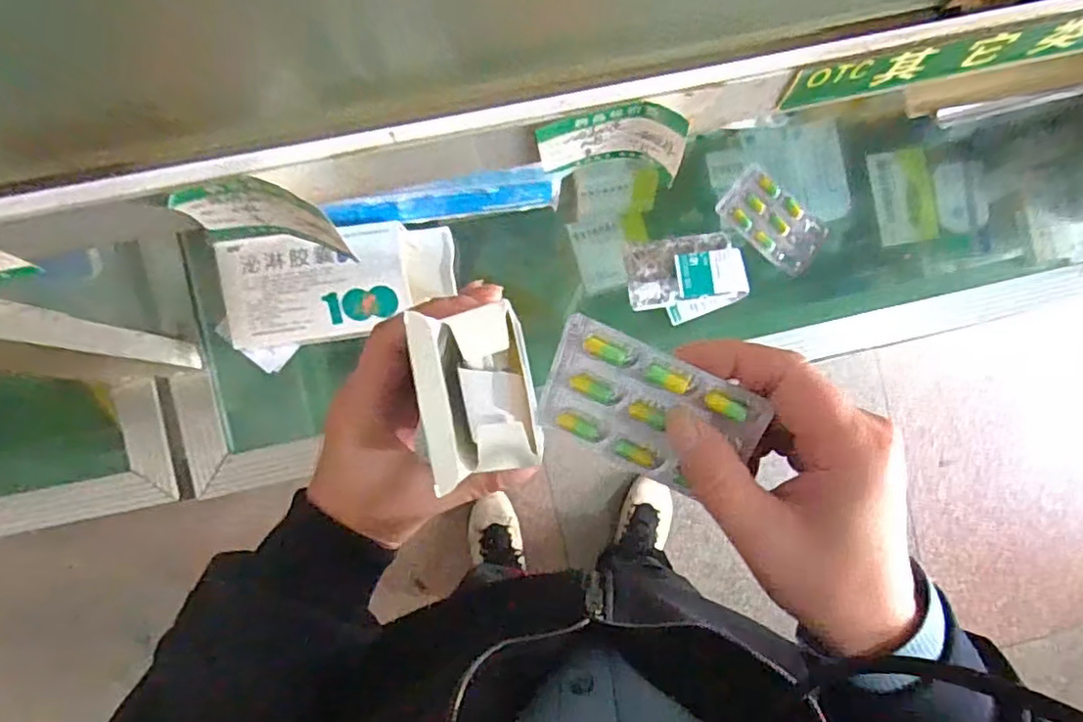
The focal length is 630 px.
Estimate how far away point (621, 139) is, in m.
0.240
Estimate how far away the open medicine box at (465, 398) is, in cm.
28.6
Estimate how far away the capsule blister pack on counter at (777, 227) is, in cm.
54.6
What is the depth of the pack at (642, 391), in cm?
26.7
